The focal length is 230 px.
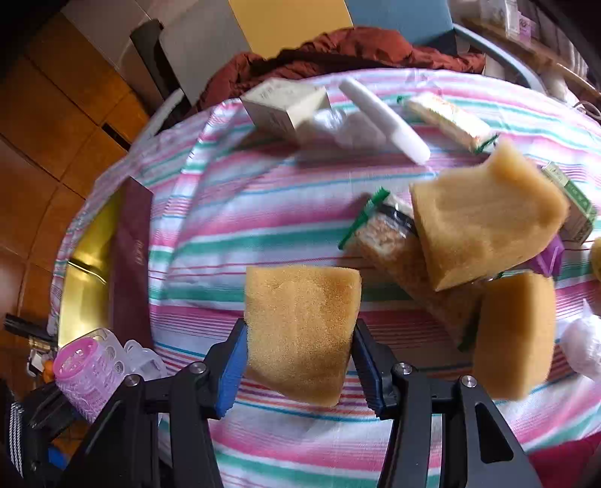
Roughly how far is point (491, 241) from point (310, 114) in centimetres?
19.4

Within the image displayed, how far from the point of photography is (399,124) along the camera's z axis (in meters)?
0.128

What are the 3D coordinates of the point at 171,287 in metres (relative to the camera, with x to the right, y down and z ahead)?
(-0.126, 0.024, 0.203)

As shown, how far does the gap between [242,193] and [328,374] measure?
0.600 ft

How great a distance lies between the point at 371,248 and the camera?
135 millimetres

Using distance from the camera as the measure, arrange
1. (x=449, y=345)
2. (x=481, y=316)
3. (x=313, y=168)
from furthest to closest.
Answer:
(x=313, y=168) > (x=449, y=345) > (x=481, y=316)

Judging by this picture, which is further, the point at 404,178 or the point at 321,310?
the point at 404,178

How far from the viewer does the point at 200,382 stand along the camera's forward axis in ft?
0.216

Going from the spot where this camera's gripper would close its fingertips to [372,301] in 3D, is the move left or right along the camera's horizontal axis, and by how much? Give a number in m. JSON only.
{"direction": "right", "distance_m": 0.045}

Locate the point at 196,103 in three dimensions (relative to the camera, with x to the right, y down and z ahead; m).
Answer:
(-0.267, -0.417, 0.452)

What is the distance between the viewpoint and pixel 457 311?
102 mm

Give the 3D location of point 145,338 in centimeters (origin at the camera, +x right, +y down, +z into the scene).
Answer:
(-15.3, 7.5, 18.4)

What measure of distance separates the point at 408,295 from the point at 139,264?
26.6 centimetres

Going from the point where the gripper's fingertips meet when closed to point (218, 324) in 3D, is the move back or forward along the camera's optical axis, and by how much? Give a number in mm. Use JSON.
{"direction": "forward", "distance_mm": 40}

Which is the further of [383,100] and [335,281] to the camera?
[383,100]

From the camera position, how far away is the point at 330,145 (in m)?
0.205

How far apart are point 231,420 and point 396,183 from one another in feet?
0.733

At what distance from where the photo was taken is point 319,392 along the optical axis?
0.093 m

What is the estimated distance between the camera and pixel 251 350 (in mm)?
100

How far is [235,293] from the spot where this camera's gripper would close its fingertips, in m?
0.069

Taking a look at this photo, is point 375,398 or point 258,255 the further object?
point 258,255

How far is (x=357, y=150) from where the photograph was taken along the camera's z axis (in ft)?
0.631

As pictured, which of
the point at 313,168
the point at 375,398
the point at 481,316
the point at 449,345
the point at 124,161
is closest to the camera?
the point at 375,398

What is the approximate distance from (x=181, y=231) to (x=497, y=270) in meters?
0.273

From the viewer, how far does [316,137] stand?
0.678 feet

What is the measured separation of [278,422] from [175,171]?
34.1 centimetres

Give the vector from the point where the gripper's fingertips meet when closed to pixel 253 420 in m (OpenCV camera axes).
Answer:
(-0.032, 0.072, 0.001)
